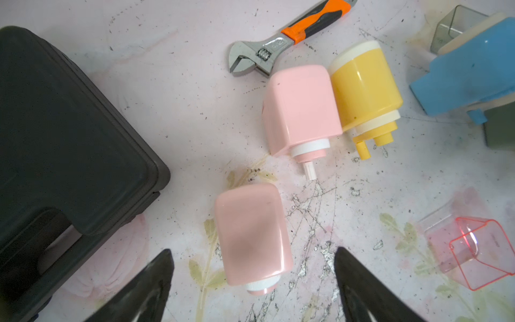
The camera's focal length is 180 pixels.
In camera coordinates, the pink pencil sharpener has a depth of 13cm.
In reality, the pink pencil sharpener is 5cm wide.
